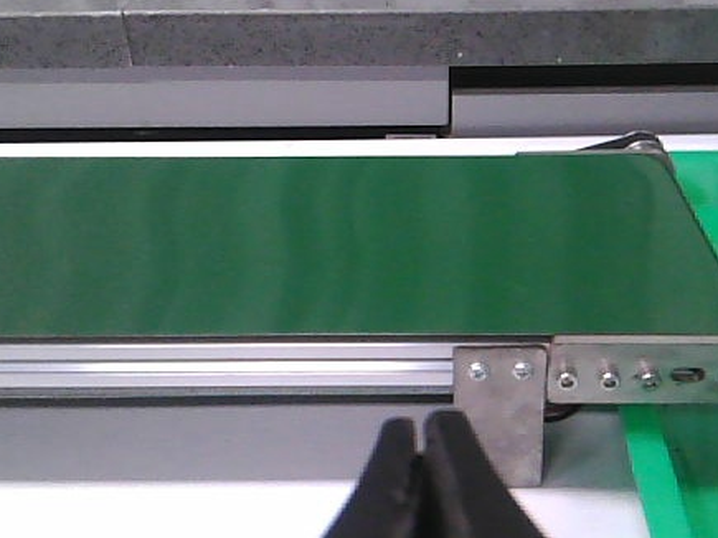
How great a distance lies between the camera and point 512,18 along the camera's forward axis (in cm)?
53.2

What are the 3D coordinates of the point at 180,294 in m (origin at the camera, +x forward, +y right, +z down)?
(0.319, -0.068, 0.010)

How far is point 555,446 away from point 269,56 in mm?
345

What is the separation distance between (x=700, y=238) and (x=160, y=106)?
40.5 centimetres

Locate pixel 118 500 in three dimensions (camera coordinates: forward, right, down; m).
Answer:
(0.325, -0.093, 0.089)

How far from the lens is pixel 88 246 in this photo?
35.4 centimetres

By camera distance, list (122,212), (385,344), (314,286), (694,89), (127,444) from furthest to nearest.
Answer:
1. (694,89)
2. (122,212)
3. (127,444)
4. (314,286)
5. (385,344)

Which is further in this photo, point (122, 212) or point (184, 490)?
point (122, 212)

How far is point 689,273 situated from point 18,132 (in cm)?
49.9

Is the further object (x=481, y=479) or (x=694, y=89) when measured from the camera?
(x=694, y=89)

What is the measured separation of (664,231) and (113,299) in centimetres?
22.5

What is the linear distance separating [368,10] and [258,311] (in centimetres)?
30.2

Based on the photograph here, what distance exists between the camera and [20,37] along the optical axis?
56.3 cm

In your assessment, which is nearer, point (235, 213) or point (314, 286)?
point (314, 286)

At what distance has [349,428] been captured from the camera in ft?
1.152

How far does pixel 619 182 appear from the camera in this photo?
14.91 inches

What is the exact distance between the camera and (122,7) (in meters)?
0.564

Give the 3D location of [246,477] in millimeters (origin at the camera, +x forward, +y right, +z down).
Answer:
(331, -45, 83)

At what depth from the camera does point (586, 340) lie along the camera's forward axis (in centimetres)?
28.0

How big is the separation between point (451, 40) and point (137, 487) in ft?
1.162

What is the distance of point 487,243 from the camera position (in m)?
0.338

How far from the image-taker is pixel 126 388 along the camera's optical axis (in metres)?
0.307

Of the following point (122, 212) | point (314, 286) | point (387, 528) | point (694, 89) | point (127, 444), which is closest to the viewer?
point (387, 528)
